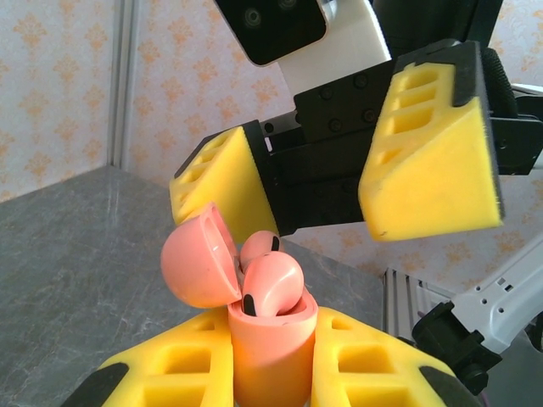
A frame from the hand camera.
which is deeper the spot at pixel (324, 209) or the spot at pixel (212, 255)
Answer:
The spot at pixel (324, 209).
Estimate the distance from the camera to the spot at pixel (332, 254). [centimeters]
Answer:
78.1 cm.
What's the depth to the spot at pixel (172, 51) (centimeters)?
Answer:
72.7 cm.
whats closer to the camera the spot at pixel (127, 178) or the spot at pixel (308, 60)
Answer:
The spot at pixel (308, 60).
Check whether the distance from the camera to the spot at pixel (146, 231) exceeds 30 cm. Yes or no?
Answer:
Yes.
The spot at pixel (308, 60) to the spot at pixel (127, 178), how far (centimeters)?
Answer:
73.0 cm.
